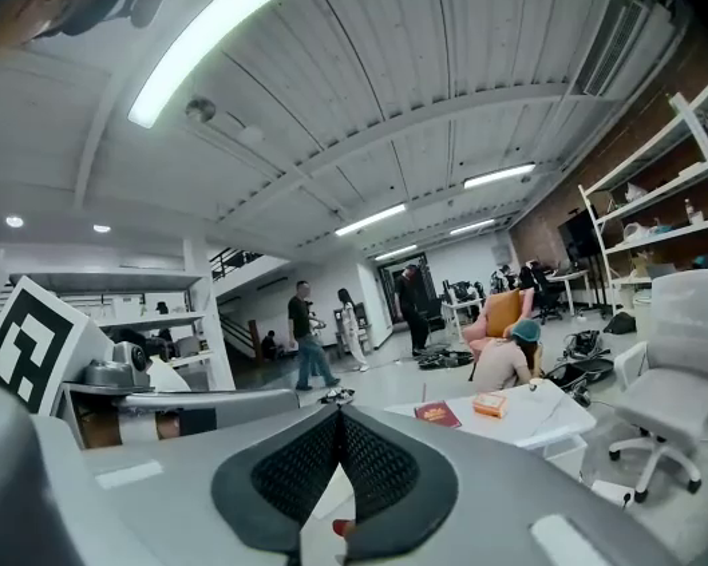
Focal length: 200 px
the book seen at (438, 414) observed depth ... 0.83m
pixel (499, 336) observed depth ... 1.82m
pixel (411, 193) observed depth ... 3.47m
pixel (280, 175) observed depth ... 2.26m
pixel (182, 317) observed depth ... 1.47m
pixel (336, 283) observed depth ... 5.30m
